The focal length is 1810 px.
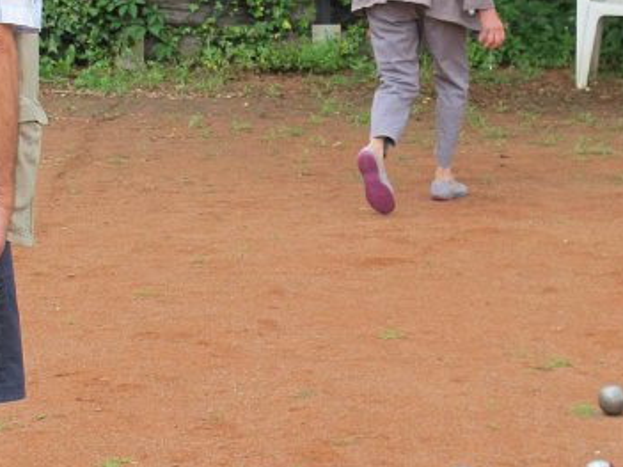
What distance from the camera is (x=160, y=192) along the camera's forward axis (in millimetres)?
8872

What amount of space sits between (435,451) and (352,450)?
0.78 feet

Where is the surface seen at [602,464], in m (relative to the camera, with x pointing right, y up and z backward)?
(0.78, -0.62, -4.85)

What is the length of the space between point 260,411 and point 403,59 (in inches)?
122

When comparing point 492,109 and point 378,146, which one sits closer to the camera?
point 378,146

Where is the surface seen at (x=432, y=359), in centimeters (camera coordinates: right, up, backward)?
(41, -42, -607)

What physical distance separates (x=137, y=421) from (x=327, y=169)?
404 cm

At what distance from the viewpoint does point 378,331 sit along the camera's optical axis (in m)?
6.40

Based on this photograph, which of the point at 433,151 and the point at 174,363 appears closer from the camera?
the point at 174,363

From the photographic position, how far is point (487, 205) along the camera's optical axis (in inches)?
334

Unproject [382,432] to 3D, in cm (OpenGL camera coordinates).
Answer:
(21, -59, -535)

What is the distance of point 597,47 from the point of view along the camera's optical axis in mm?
12184

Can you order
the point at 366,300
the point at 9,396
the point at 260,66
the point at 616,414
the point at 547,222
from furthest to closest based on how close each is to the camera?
the point at 260,66
the point at 547,222
the point at 366,300
the point at 616,414
the point at 9,396

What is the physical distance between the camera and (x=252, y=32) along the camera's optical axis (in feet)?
40.9

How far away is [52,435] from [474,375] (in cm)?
140

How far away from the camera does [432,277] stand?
281 inches

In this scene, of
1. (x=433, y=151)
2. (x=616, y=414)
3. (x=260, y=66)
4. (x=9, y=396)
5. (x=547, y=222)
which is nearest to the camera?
(x=9, y=396)

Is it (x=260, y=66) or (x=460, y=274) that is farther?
(x=260, y=66)

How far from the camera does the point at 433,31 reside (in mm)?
8339

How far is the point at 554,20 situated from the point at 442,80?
449 centimetres

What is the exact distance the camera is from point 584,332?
637 centimetres

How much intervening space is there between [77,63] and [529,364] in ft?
23.0

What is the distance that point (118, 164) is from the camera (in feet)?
31.4
